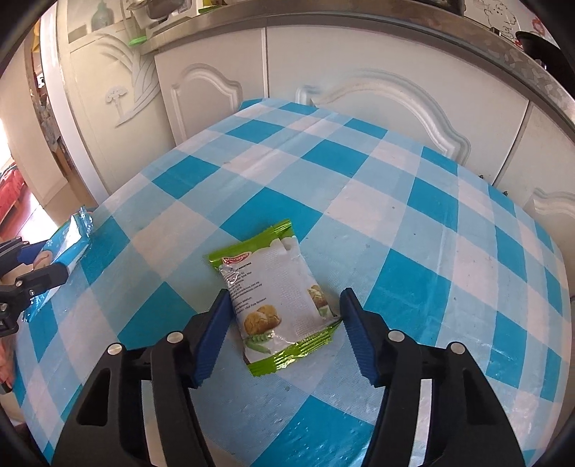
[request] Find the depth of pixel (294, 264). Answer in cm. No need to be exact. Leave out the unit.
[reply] 12
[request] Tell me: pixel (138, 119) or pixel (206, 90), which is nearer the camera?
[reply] pixel (206, 90)
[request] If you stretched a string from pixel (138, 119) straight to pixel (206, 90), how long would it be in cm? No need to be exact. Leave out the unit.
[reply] 33
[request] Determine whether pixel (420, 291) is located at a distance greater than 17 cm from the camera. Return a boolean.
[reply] false
